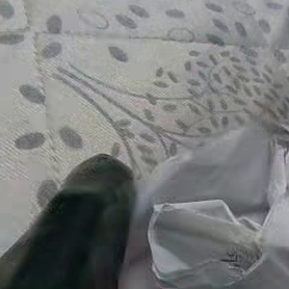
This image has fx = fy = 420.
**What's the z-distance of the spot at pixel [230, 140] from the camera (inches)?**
about 4.3 inches

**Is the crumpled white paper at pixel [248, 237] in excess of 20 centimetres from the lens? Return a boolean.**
false

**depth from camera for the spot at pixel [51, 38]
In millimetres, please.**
about 148 millimetres

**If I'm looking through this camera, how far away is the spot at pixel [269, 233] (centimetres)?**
about 8.5 centimetres

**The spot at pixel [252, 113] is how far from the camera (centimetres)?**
about 15.2 centimetres

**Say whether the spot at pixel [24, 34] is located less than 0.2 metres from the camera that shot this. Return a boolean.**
true

